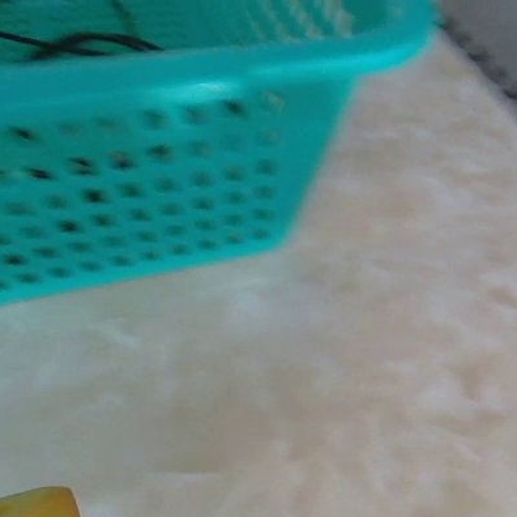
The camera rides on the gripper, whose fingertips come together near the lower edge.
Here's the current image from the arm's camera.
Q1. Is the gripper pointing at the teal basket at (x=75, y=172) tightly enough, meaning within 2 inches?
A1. no

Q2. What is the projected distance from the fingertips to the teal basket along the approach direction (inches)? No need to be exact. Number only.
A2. 3

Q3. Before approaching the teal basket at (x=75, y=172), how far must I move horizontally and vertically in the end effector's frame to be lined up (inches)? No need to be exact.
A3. 3 to the left, 2 up

